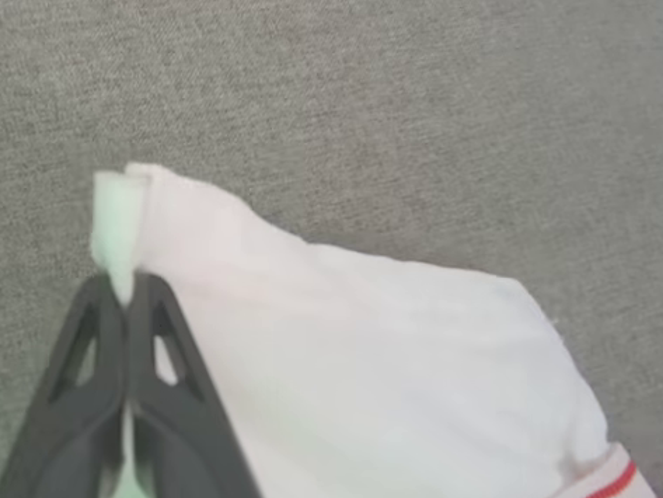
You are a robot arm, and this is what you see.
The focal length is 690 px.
Seen from the camera, the white sleeve at pixel x=362, y=368 lies at a depth of 17.2 centimetres.
For pixel x=387, y=27 versus pixel x=248, y=345, closer to the camera is pixel x=248, y=345.
The white sleeve at pixel x=362, y=368 lies at a distance from pixel x=492, y=463 of about 4.1 centimetres.
Between pixel x=632, y=177 and pixel x=355, y=225, the one that comes first in depth is pixel x=355, y=225.
In the real scene, pixel x=360, y=484 and pixel x=632, y=177 are separated by 13.4 centimetres, point to point.
Judging by eye, pixel x=360, y=484 is 17.1 centimetres from the camera.
